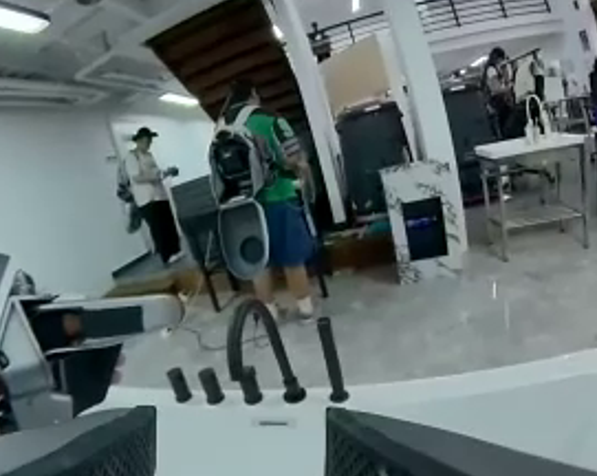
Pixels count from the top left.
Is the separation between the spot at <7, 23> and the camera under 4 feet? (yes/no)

No

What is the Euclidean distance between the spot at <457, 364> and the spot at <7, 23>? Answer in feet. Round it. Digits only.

11

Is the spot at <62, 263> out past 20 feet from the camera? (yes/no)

No

